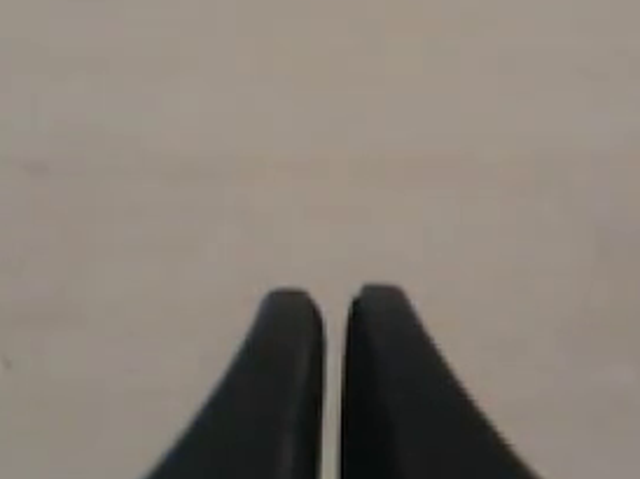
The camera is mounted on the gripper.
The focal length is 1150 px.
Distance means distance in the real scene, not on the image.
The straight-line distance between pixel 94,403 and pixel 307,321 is 28.5 cm.
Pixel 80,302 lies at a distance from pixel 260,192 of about 9.1 cm.
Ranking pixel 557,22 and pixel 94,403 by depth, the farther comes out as pixel 557,22.
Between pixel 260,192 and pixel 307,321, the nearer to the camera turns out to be pixel 307,321.
